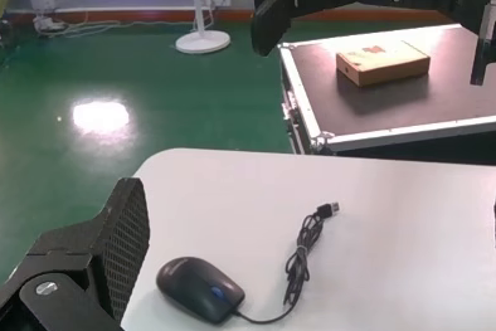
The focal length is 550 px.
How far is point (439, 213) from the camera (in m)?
0.76
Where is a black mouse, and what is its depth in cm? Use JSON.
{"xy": [193, 283], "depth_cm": 63.7}
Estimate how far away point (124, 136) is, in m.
2.49
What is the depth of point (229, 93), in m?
2.87
